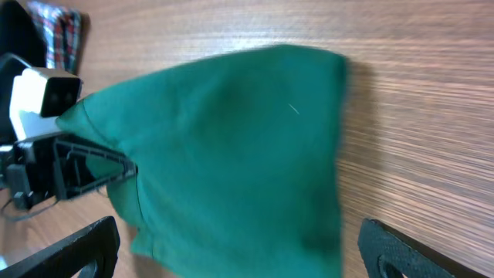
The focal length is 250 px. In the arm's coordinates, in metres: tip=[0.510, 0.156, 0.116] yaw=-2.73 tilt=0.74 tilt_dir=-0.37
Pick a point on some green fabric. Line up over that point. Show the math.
Green fabric: at (221, 123)
Where the gripper would land: (327, 192)
Gap right in the image ≈ -0.080 m
Gap up in the image ≈ 0.056 m
Image right, in the arm's axes = (cos(yaw), sin(yaw)) = (cos(-2.73), sin(-2.73)) = (-0.916, -0.400)
Image up, in the arm's axes = (-sin(yaw), cos(yaw)) = (0.400, -0.916)
Move = gap right × image right + gap up × image up = -0.080 × (-0.916, -0.400) + 0.056 × (0.400, -0.916) = (0.096, -0.019) m
Target = tip + move = (0.510, 0.156) + (0.096, -0.019) = (0.606, 0.137) m
Distance to move = √(0.096² + (-0.019)²) = 0.098 m
Lined up before moving (within 0.02 m)? 0.098 ≥ 0.02, so no
